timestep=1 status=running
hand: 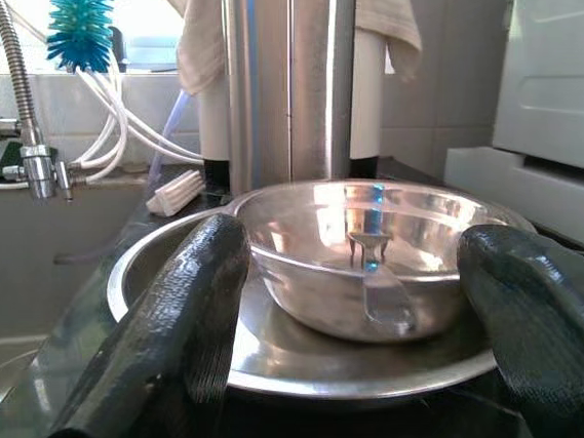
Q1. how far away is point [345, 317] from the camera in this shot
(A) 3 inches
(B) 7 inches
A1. B

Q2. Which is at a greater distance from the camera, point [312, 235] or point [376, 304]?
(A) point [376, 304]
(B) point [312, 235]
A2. B

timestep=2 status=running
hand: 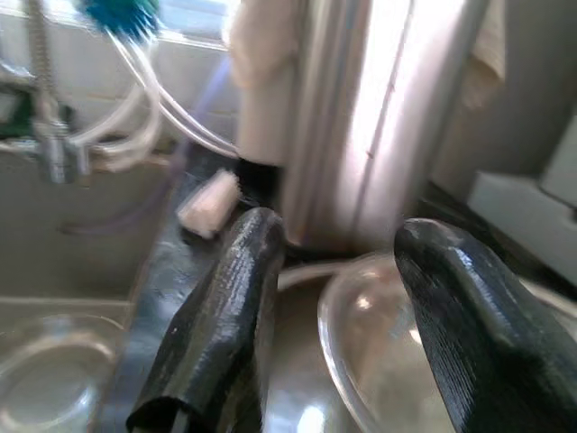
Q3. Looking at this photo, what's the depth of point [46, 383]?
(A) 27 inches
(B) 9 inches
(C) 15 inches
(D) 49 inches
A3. C

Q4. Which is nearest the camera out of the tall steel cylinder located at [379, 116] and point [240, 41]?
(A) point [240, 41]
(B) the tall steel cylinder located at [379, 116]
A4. B

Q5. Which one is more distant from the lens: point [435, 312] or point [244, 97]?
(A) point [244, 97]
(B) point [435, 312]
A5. A

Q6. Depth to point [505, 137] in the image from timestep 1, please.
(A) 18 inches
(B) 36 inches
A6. A

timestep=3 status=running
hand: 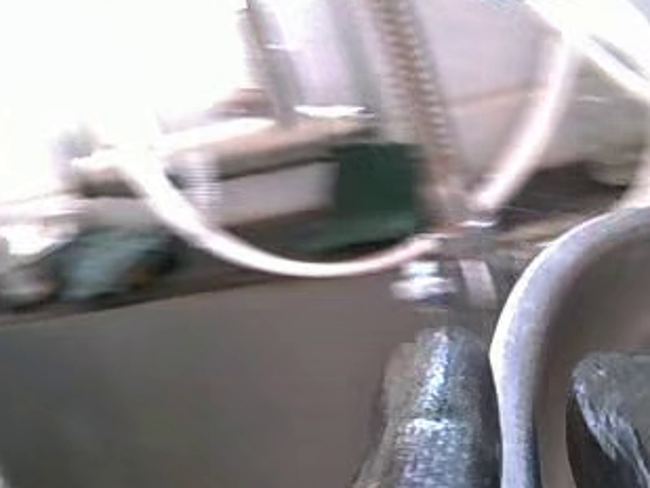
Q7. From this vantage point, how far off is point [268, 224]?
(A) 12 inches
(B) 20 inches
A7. B

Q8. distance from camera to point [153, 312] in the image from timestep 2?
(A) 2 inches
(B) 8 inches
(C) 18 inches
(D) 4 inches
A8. B

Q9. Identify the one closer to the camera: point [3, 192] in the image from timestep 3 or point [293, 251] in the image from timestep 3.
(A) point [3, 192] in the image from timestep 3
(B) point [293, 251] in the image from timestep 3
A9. B

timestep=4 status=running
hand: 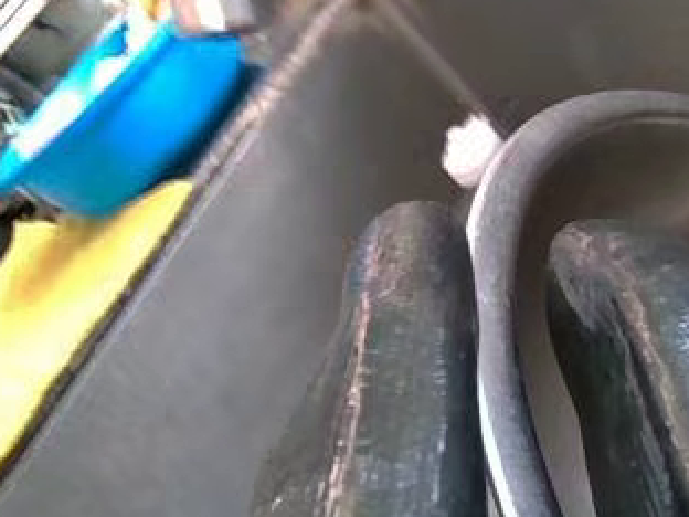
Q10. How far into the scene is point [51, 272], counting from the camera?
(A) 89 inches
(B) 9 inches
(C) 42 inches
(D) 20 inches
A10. D

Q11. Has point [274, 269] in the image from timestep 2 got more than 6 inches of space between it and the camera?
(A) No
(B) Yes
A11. A

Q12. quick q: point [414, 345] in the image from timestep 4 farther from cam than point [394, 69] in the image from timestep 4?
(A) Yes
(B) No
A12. B

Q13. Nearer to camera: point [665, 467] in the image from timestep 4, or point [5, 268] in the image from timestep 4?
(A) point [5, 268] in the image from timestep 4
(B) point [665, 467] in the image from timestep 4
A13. B

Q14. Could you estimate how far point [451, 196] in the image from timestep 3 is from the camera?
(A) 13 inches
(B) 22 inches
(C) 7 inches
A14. A

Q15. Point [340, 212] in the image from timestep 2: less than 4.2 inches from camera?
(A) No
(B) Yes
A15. A

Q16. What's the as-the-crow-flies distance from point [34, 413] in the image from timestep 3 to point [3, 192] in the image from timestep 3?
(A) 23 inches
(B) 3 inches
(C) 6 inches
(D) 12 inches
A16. C

